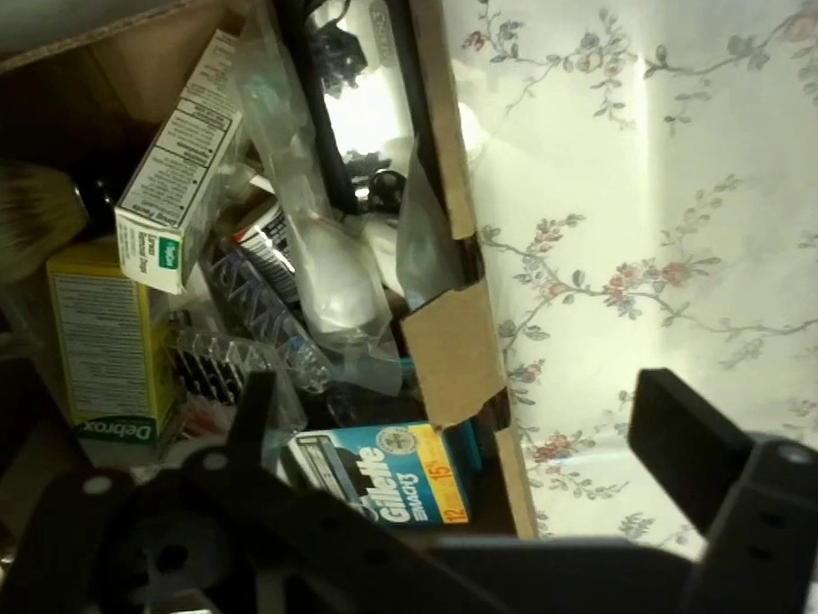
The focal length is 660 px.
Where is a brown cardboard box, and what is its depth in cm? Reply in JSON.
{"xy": [457, 159], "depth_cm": 21.9}
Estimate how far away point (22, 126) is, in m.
0.320
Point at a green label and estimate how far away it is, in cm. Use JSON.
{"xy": [170, 254], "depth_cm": 24.1}
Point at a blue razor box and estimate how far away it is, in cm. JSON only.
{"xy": [378, 472], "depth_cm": 34.3}
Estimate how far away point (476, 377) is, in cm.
25.6
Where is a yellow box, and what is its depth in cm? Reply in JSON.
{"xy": [101, 351], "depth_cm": 32.3}
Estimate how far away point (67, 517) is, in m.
0.097
